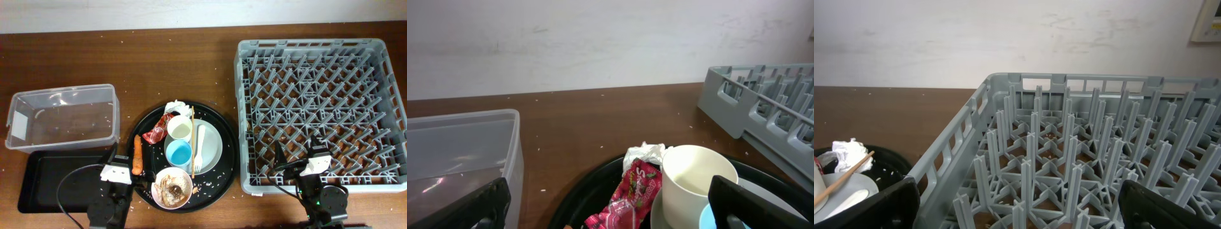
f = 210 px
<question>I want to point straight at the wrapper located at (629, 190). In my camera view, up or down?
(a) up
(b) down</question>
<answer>b</answer>
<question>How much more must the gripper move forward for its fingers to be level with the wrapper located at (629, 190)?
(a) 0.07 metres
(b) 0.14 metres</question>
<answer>b</answer>
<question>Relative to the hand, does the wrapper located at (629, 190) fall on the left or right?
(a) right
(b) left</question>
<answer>a</answer>
